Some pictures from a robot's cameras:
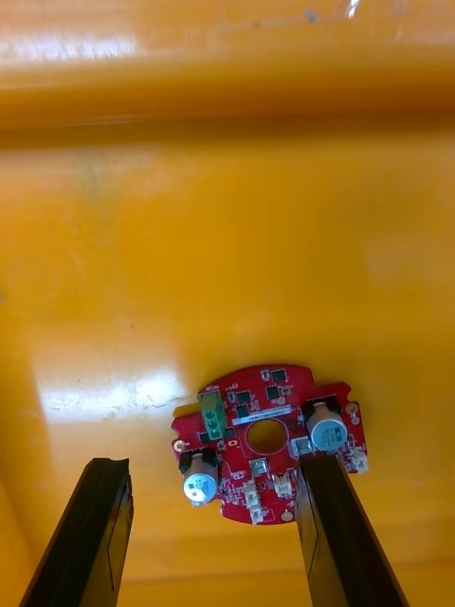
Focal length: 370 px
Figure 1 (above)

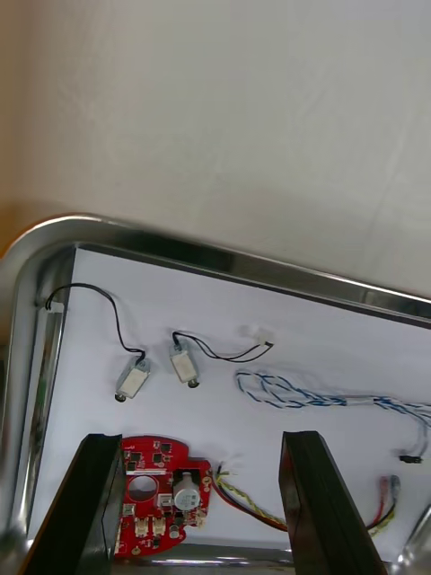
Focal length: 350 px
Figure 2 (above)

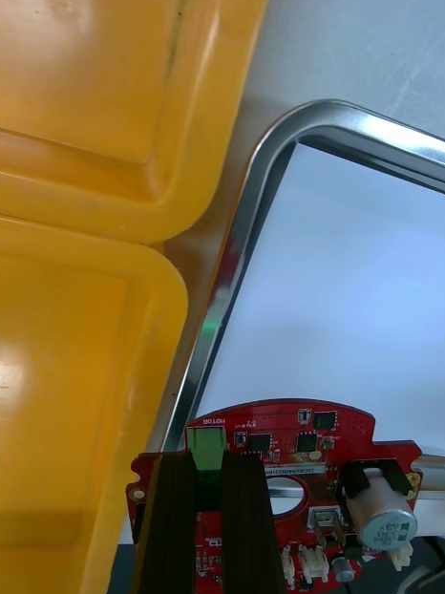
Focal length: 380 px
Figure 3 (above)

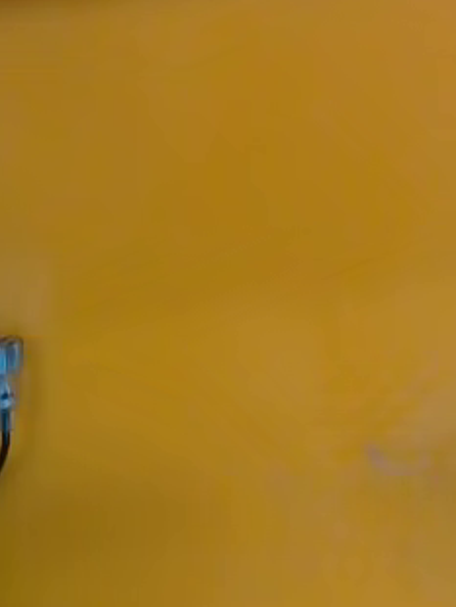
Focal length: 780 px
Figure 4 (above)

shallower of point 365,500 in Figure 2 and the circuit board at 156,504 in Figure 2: The circuit board at 156,504 in Figure 2
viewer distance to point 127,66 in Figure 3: 16.8 cm
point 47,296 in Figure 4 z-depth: 17.9 cm
